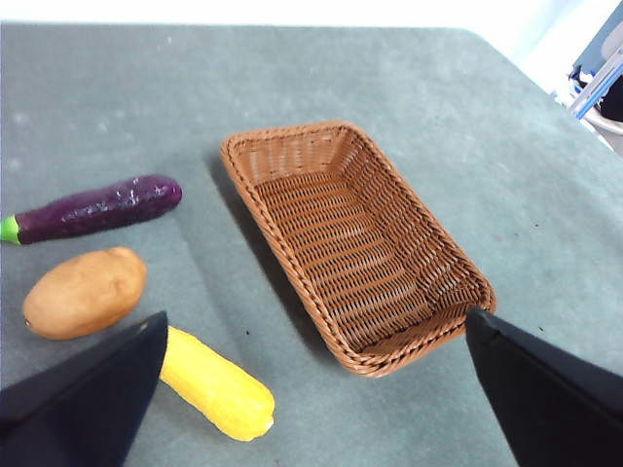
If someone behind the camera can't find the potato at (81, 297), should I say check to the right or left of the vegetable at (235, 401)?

left

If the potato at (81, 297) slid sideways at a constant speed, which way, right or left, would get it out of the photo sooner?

left

